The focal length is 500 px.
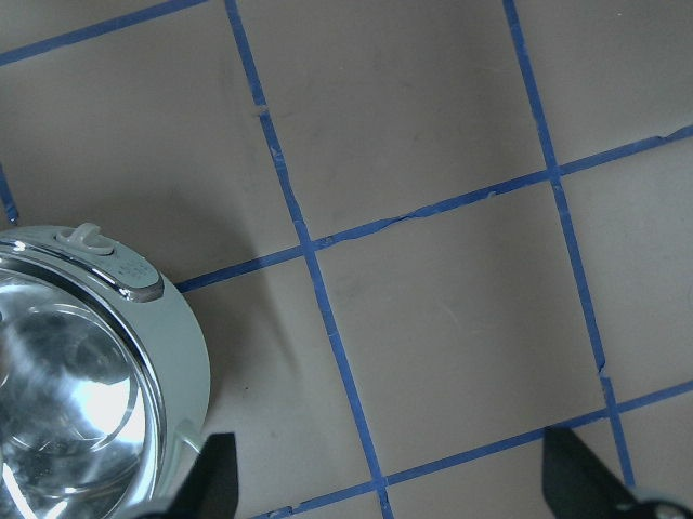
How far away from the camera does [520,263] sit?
0.466 meters

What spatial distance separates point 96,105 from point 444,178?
1.035 ft

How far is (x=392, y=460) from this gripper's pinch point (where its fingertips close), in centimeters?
34.9

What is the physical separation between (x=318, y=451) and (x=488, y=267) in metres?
0.237

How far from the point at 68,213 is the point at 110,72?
0.130 meters

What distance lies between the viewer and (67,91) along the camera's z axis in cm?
43.7

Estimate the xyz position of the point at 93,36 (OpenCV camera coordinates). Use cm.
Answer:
(-22.6, -19.2, 43.4)

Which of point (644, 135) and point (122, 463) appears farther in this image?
point (644, 135)

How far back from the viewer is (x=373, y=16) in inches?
17.33

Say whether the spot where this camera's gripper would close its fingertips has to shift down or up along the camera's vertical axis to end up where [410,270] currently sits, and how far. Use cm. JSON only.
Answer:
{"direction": "up", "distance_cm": 4.7}

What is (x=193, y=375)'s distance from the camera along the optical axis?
0.398 m

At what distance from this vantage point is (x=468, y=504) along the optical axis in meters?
0.486

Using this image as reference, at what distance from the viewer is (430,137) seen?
0.452 metres

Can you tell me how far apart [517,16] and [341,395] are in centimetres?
38.0

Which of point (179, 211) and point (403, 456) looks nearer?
point (179, 211)

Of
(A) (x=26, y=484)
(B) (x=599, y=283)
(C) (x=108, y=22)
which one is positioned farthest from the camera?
(B) (x=599, y=283)

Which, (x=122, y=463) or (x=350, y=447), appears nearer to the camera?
(x=122, y=463)

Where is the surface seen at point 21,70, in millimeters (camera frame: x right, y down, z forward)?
(-291, -163, 435)

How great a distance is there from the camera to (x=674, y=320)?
47.6 cm

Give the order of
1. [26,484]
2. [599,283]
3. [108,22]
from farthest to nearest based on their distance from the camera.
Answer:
[599,283]
[108,22]
[26,484]

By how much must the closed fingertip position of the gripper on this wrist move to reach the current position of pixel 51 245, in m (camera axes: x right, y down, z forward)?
(-0.220, -0.067, 0.186)

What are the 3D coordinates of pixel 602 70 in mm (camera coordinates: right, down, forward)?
(226, -168, 451)

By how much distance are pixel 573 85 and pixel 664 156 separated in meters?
0.108

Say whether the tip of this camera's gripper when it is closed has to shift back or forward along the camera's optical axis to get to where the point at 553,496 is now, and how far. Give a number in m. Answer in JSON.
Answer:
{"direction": "back", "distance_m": 0.023}

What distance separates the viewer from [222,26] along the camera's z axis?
1.433 feet

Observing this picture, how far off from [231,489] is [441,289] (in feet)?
1.147

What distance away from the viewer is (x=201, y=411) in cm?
41.6
